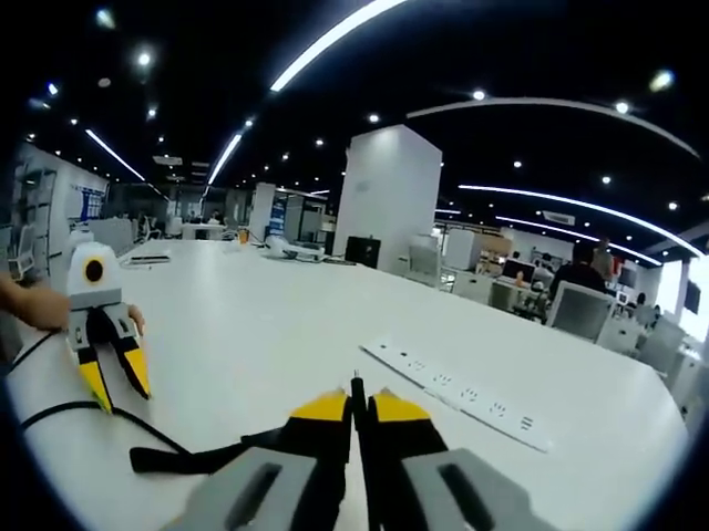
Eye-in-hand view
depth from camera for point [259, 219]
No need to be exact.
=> 17 feet
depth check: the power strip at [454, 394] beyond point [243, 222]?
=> no
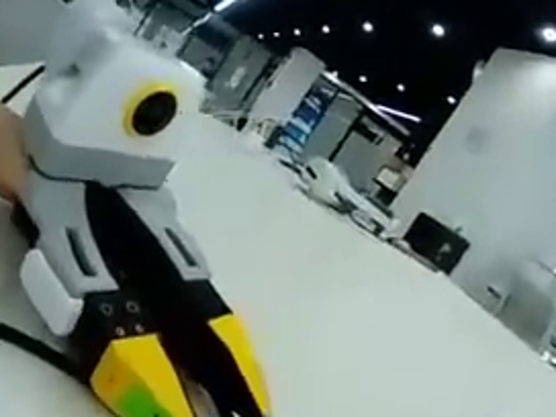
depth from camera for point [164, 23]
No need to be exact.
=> 19 feet
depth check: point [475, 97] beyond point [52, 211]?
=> yes
